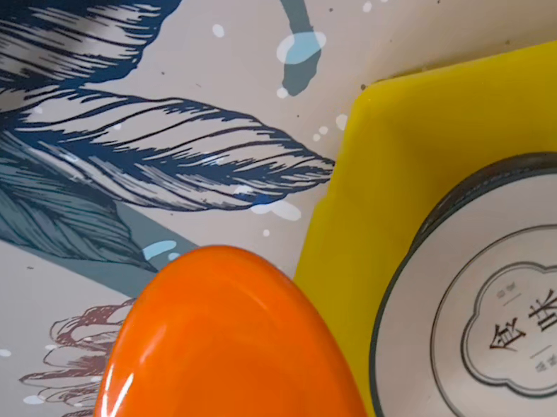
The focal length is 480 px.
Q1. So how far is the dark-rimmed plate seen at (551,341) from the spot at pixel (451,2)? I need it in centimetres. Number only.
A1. 20.0

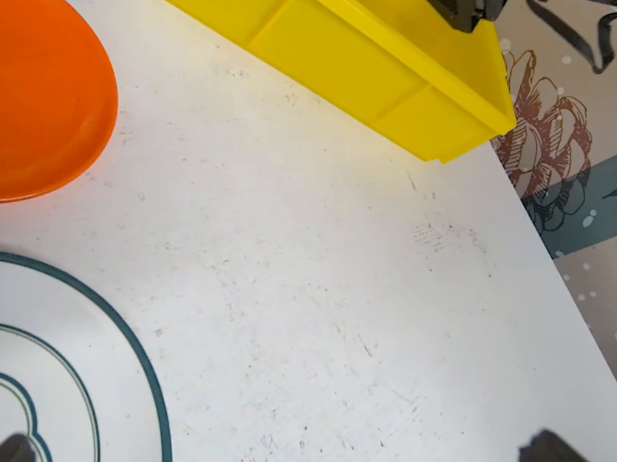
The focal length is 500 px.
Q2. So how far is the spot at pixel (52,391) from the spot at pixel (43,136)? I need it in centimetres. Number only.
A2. 13.0

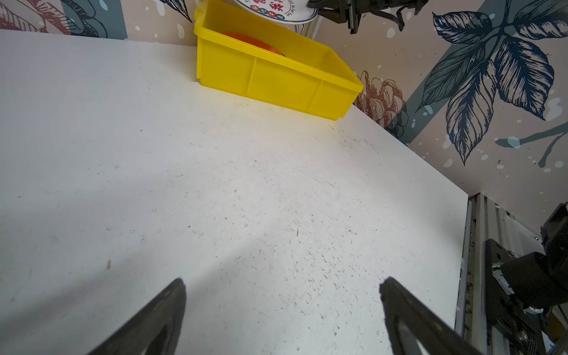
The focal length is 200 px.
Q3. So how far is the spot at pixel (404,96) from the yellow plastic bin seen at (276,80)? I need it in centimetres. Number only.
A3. 43.2

